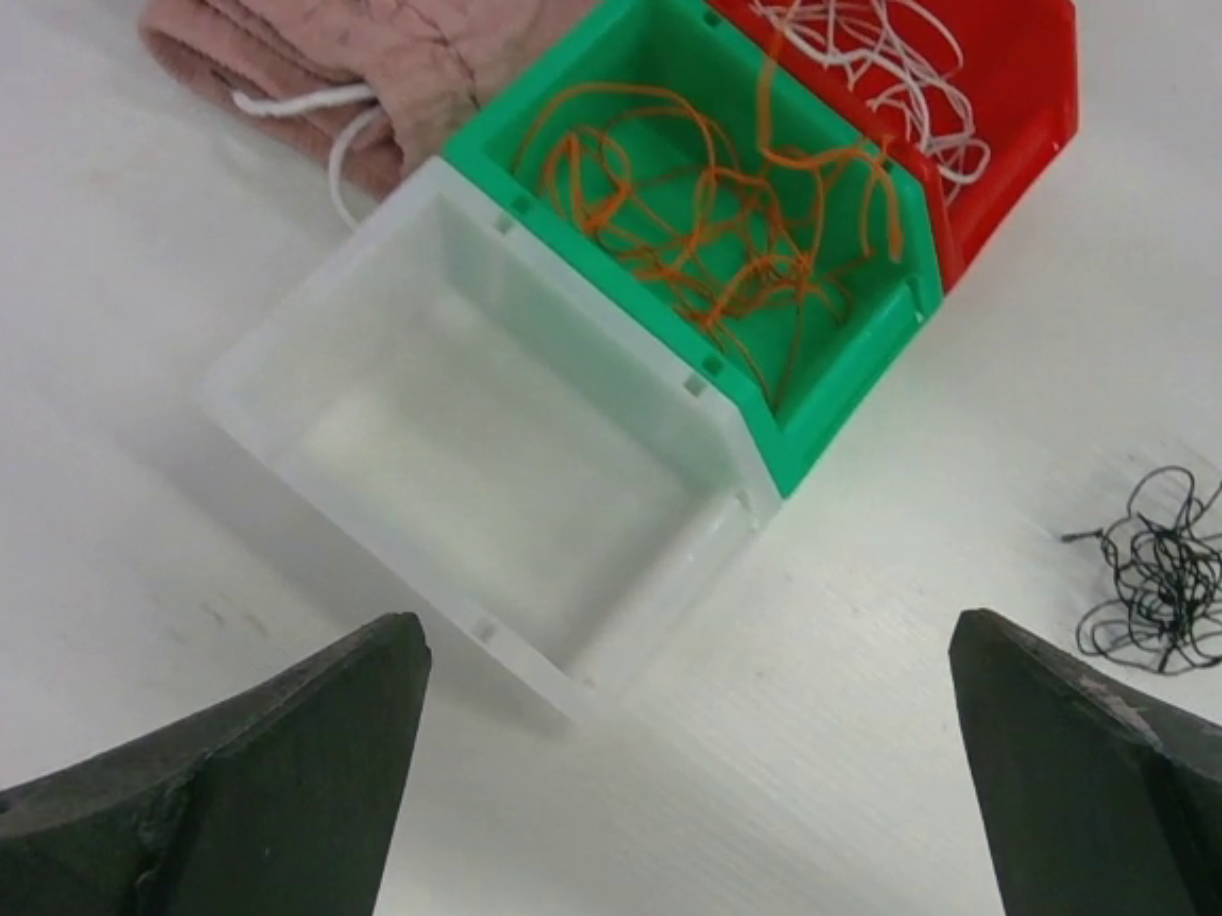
Compute the real length of the white bin. (in cm) No need to be exact.
Answer:
18 cm
Please compute the straight-line distance between the pink cloth near 436,52 and the red tray near 1012,86. (in cm) No need to be exact.
Answer:
26 cm
width of the white bin? (in cm) No need to be exact.
Answer:
12 cm
